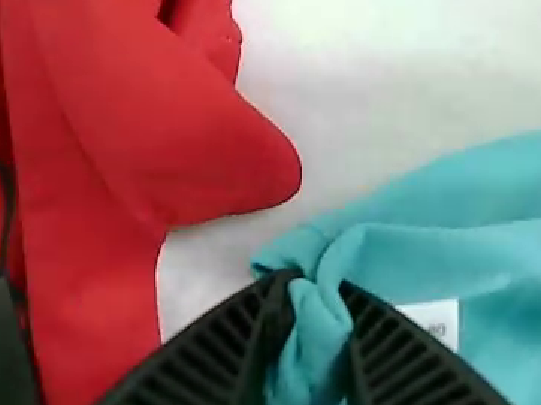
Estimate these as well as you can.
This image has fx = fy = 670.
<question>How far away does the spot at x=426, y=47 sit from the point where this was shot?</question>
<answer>0.191 metres</answer>
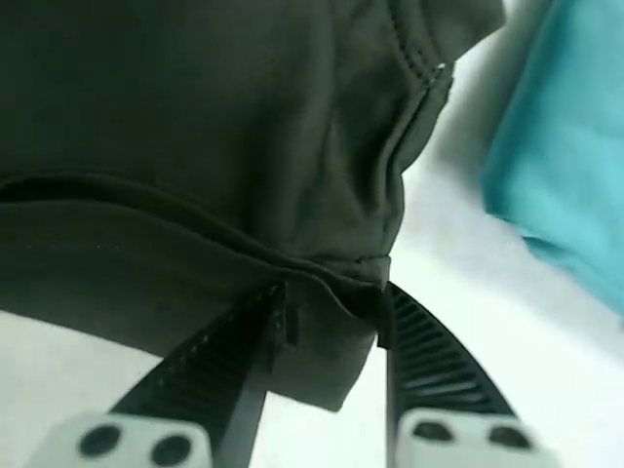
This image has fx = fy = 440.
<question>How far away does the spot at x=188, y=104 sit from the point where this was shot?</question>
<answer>0.112 metres</answer>
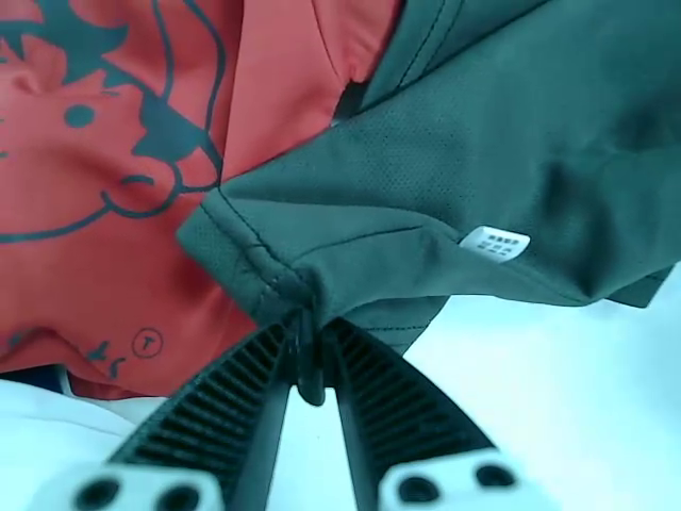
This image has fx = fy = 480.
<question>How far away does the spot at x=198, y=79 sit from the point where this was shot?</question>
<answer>0.179 metres</answer>
